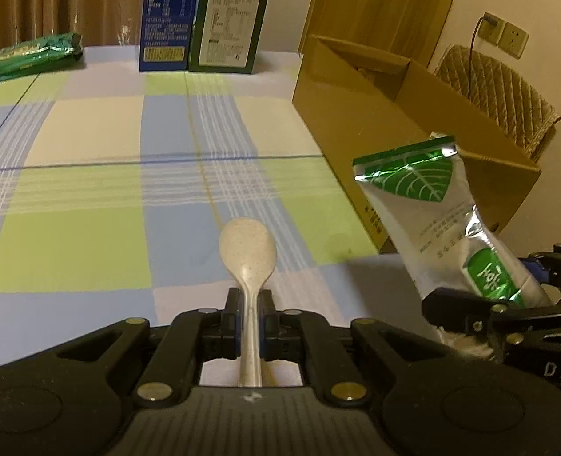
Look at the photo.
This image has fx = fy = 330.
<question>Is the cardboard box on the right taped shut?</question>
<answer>No, it's open at the top.</answer>
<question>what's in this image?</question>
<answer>A black gripper holds a spoon upright over a table with a checked cloth, with an open cardboard box and some packages around it.</answer>
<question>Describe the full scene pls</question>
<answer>A light-coloured spoon is held upright between dark gripper fingers above a table covered in a blue, green and cream checked cloth. An open cardboard box sits on the right, with a shiny green and white packet in front of it near more black gripper-like hardware. At the back are a green packet and two dark boxes, with curtains behind.</answer>
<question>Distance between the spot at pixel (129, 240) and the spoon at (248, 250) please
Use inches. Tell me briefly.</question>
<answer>approx 5.8 in</answer>
